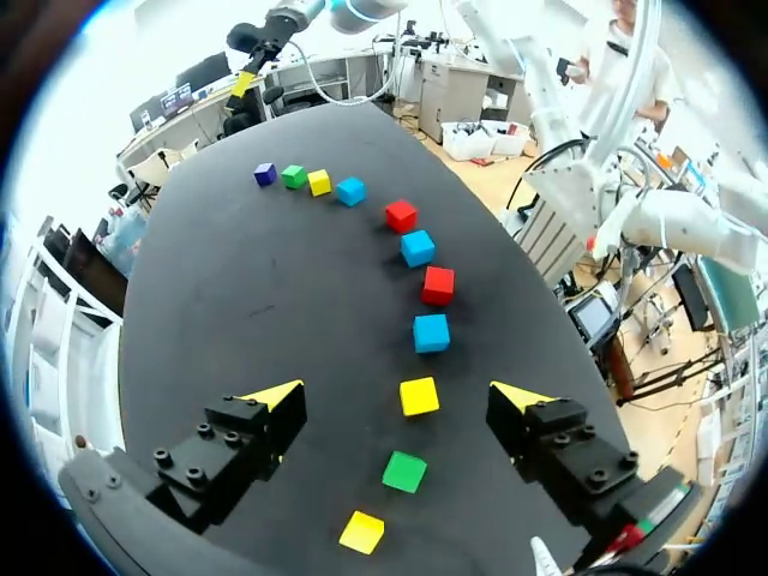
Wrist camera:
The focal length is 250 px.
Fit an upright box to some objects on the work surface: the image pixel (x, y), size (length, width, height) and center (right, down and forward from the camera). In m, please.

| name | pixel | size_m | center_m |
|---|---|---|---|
| blue cube | [431, 333] | [0.033, 0.032, 0.030] | [0.046, 0.050, 0.252] |
| red cube | [438, 287] | [0.033, 0.032, 0.030] | [0.061, 0.000, 0.281] |

